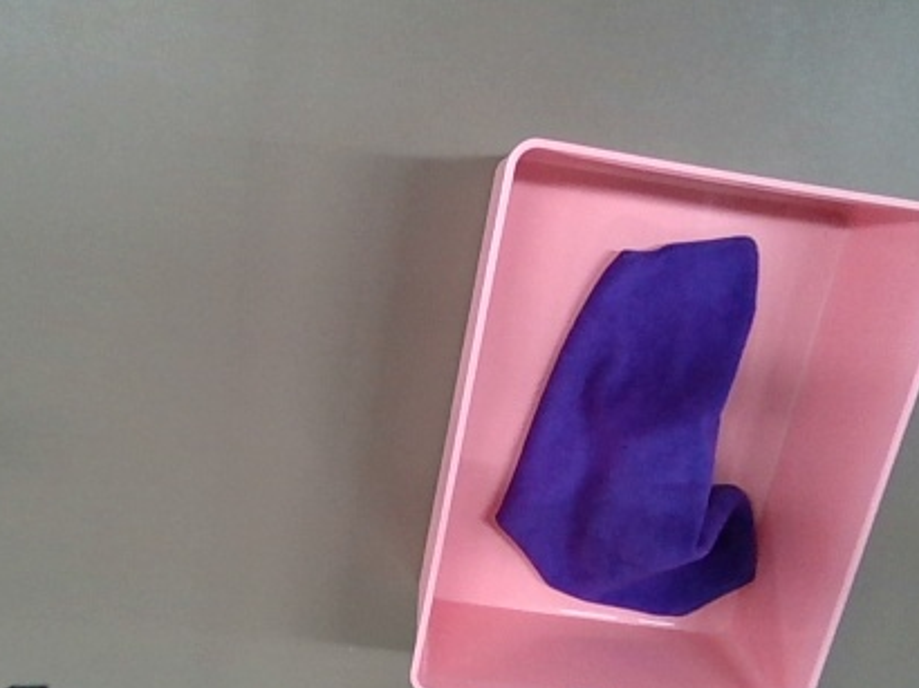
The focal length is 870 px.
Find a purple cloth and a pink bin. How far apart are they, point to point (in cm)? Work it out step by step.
Purple cloth: at (617, 509), depth ≈ 55.1 cm
Pink bin: at (859, 270), depth ≈ 51.2 cm
Difference in the image plane ≈ 19.9 cm
Depth difference = 55.1 − 51.2 = 3.9 cm
Total distance = √(difference in the image plane² + depth difference²) = √(19.9² + 3.9²) = 20.3 cm
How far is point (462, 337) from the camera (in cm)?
55.0
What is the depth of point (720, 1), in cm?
49.2
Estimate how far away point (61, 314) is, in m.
0.543
